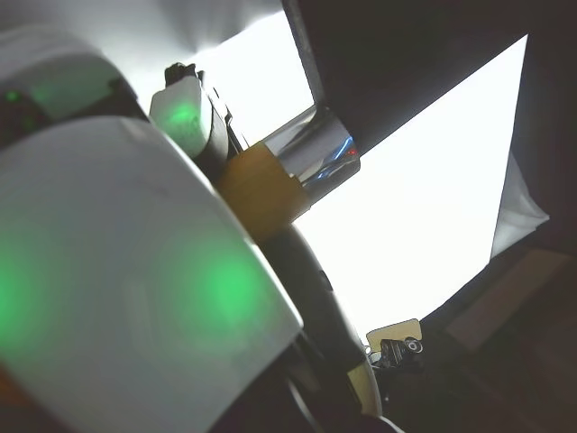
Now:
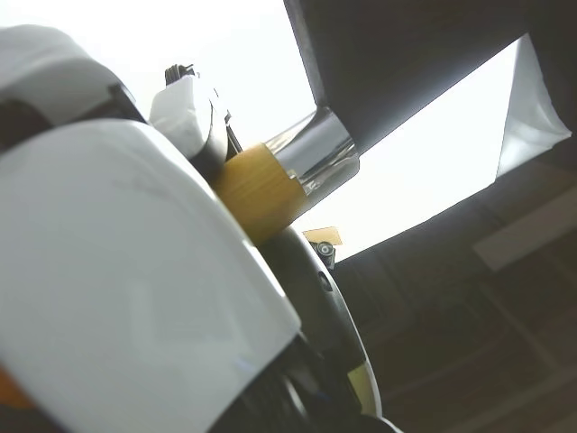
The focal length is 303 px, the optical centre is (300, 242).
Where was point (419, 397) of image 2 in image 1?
out of view
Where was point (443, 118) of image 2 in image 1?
[459, 209]
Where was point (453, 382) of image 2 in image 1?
out of view
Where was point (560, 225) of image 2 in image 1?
[515, 298]
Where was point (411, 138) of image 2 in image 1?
[435, 228]
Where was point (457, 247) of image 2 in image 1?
[431, 332]
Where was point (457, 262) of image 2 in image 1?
[434, 347]
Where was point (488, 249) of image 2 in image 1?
[461, 329]
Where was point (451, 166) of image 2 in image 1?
[461, 251]
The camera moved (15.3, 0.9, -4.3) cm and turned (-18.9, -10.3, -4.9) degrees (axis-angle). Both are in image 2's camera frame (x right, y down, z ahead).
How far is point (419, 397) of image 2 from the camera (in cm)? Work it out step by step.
Match in image 1: out of view, so can't triangulate
Estimated depth ≈ 167.5 cm
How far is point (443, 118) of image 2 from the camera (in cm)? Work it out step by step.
Match in image 1: (459, 209)
Lens distortion: small
With the camera's turn undone = (459, 209) rotated by (18.9, 10.3, 4.9) degrees = (566, 108)
Parallax in x = 566 - 443 = 123 px
Pixels from centre = 566 - 300 = 266 px
Depth = (focal length · move right - pixels from centre · move ahead) / parallax = (303 · 15.3 - 266 · (-4.3)) / 123 = (4635.9 - (-1143.8)) / 123 = 5779.7 / 123 = 47.0 cm
